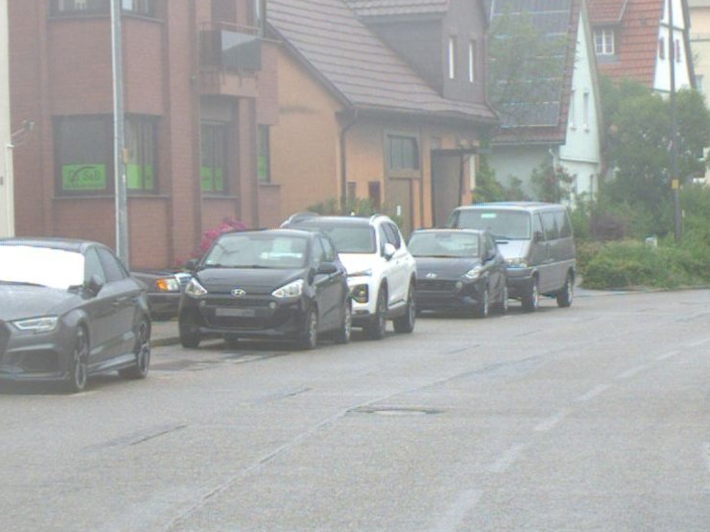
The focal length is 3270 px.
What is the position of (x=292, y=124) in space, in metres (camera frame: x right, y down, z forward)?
(-1.21, -2.71, 62.91)

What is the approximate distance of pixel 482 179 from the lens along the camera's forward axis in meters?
77.0

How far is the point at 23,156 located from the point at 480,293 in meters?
9.18

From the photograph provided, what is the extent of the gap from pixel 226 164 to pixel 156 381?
2595cm

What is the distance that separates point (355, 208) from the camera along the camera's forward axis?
6820 cm

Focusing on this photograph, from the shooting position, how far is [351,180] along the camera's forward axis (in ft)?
224

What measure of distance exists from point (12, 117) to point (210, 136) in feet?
32.8

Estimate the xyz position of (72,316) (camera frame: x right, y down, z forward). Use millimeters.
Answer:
(-2564, 453, 29573)

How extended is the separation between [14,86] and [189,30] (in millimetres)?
9029

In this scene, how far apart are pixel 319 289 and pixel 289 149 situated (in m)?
23.4

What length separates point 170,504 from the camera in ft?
60.9

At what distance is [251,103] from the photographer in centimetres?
6011

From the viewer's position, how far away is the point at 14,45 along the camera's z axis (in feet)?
157

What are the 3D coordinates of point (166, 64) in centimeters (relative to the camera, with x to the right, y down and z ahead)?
(-318, -339, 5515)

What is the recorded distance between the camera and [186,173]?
56521 millimetres

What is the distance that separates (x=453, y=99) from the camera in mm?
76452

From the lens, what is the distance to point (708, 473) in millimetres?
21411
